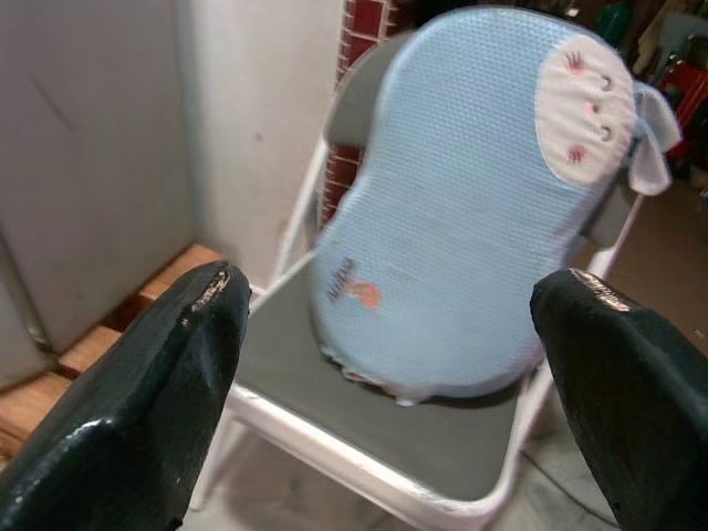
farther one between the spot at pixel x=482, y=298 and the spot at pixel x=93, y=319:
The spot at pixel x=93, y=319
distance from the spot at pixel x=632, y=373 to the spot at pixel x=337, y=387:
47 centimeters
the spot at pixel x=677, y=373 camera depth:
6 centimeters
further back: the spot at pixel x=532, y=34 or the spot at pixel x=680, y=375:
The spot at pixel x=532, y=34
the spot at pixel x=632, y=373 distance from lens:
7 centimeters
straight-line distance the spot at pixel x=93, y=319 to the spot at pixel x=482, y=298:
69 centimeters
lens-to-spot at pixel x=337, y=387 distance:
52 centimeters
